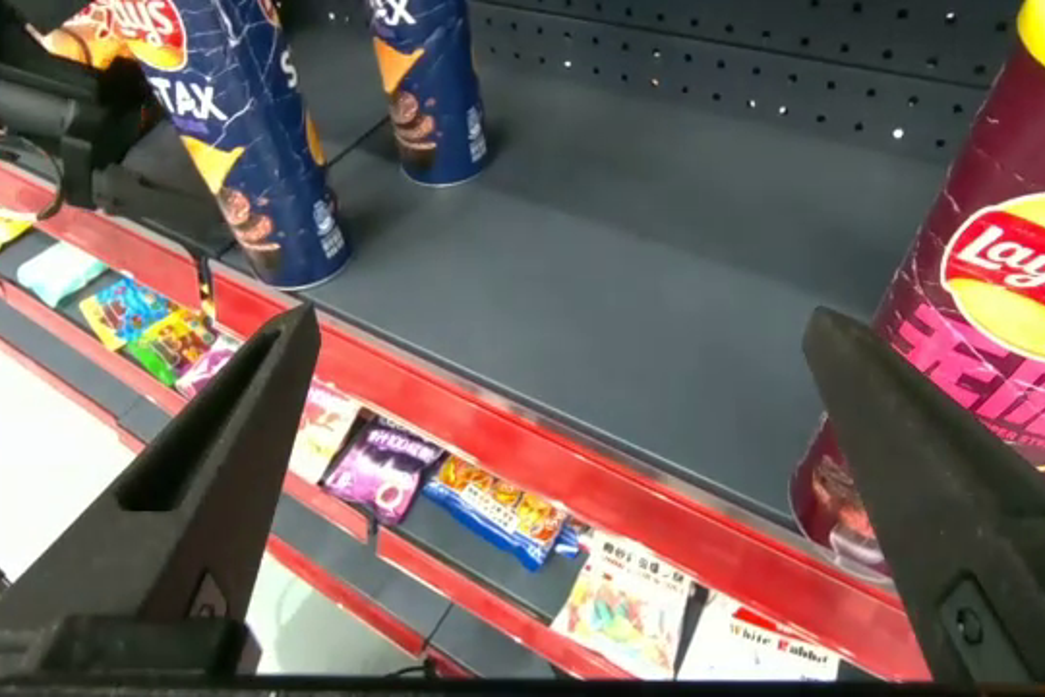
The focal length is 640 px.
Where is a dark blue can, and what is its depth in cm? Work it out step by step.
Position in the image: (446, 136)
Edges: (387, 96), (477, 81)
Size in pixels = sqrt((477 - 387)**2 + (96 - 81)**2) = 91 px
Physical size ~ 5.7 cm
Distance from the camera = focal length * physical size / size in pixels = 640 * 5.7 / 91 = 40.1 cm
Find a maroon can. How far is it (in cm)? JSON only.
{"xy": [1005, 310], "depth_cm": 15.1}
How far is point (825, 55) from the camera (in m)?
0.408
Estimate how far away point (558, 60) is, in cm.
51.4
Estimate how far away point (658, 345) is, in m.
0.336
